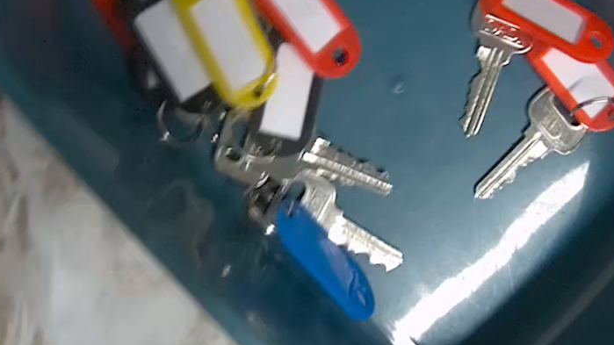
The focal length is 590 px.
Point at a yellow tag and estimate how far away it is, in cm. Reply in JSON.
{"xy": [217, 15], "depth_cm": 19.4}
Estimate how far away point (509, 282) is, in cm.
22.9
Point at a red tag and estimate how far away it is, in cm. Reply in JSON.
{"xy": [299, 8], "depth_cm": 20.2}
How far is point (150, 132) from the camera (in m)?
0.191
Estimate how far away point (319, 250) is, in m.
0.211
